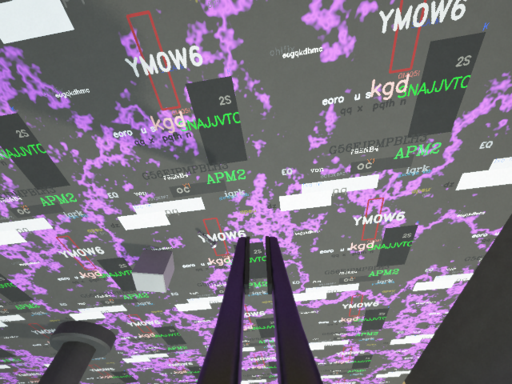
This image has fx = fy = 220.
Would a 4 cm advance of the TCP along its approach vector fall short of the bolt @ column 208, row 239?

Yes.

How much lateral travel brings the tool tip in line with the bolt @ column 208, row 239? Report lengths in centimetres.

Left 5.3 cm.

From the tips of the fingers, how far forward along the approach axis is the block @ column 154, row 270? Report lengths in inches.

1.6 in.

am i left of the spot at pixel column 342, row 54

Yes.

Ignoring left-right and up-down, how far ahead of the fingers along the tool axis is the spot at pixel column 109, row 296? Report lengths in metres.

0.069 m.

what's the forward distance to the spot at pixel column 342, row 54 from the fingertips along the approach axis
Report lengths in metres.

0.065 m.

